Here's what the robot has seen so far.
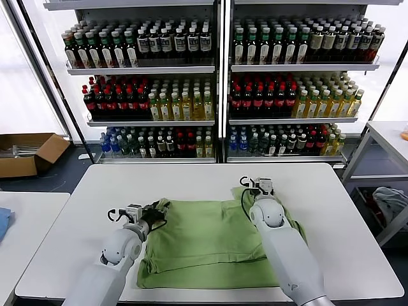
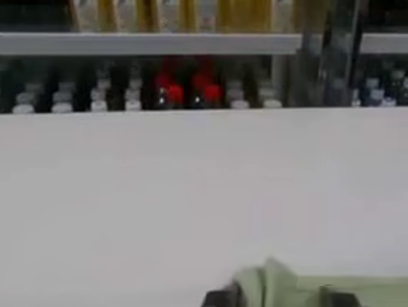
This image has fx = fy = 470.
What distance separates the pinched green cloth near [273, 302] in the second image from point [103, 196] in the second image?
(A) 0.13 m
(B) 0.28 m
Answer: (A) 0.13 m
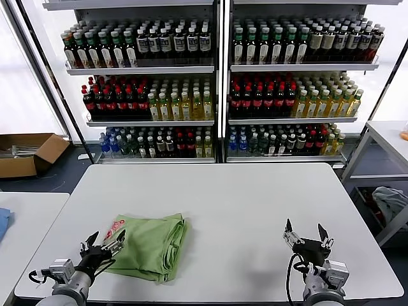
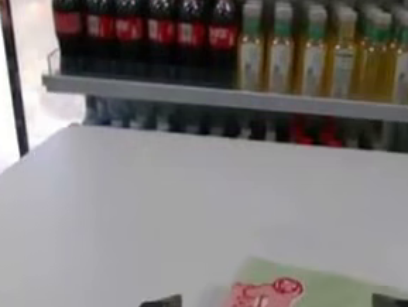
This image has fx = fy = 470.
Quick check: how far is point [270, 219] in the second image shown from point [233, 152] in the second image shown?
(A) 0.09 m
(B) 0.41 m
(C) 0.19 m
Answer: (A) 0.09 m
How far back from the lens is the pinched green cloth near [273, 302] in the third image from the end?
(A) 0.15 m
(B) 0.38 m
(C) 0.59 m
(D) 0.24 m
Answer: (D) 0.24 m
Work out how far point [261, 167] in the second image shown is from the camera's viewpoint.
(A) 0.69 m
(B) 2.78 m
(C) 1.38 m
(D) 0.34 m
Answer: (D) 0.34 m
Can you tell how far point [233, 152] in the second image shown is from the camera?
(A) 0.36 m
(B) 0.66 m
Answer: (A) 0.36 m
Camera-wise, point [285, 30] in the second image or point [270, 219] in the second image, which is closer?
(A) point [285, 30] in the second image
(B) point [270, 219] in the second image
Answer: (B) point [270, 219] in the second image
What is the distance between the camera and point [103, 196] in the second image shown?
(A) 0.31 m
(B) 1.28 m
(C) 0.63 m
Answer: (A) 0.31 m
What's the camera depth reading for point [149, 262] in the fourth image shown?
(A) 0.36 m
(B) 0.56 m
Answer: (A) 0.36 m
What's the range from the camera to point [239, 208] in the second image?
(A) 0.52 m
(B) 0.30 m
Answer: (B) 0.30 m
